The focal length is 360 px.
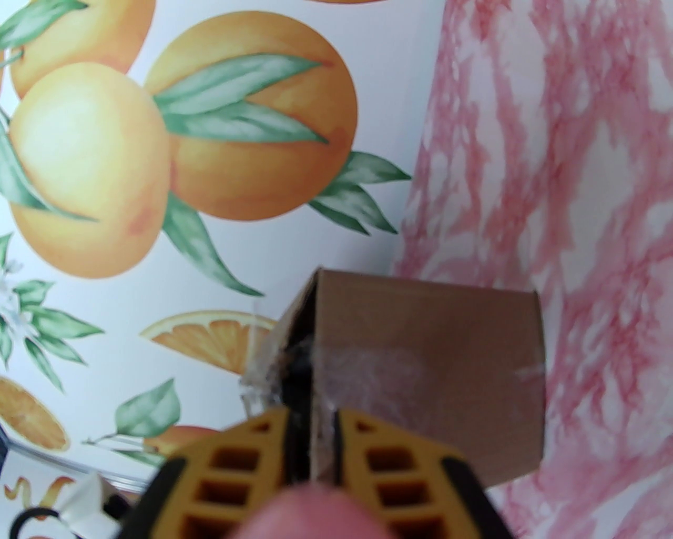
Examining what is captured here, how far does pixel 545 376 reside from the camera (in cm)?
18.8

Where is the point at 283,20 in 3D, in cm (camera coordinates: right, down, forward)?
(-3.8, -27.7, 34.6)

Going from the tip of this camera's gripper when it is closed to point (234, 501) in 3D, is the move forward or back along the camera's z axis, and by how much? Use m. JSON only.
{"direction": "back", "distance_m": 0.034}

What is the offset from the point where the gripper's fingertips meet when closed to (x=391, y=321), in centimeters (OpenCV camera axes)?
(3.7, -1.3, 8.7)

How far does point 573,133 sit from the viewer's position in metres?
0.177

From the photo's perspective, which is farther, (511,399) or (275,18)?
(275,18)

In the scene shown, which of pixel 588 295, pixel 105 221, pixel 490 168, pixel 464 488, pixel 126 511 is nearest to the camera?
pixel 464 488

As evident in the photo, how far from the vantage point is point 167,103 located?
1.204 feet

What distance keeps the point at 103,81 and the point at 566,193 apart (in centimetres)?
49.5

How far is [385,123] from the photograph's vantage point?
418mm

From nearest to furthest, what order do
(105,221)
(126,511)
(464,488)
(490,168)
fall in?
(464,488) → (126,511) → (490,168) → (105,221)

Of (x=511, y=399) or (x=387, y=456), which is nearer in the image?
(x=387, y=456)

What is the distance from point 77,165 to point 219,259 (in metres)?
0.246

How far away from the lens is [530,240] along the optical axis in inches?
8.80

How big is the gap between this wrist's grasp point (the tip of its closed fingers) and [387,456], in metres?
0.027

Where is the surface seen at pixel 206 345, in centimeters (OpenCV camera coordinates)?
(-17.3, 14.6, 52.3)

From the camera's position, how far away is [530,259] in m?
0.222

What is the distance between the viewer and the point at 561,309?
18.6 cm

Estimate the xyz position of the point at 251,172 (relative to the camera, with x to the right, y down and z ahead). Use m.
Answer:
(-0.079, -0.099, 0.422)

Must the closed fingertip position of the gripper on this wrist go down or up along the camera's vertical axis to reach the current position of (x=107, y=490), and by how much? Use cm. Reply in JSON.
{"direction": "down", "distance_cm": 8.4}

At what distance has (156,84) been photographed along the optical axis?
0.354 metres

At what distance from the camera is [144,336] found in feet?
1.643

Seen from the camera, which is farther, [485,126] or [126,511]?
[485,126]

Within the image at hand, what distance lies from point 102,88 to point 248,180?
0.774 feet

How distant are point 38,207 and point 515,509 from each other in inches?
25.77

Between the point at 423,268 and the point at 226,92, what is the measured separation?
0.308 meters

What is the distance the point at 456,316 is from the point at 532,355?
7.3 centimetres
